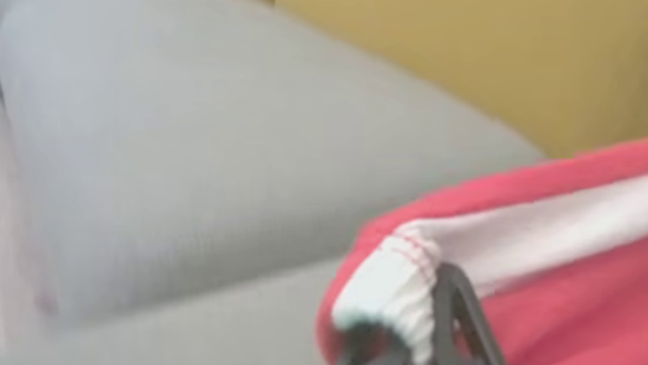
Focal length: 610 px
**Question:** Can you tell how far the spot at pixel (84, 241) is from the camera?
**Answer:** 58.0 cm

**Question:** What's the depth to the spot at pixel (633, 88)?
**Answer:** 71.1 cm

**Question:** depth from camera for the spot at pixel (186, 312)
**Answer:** 38.9 cm

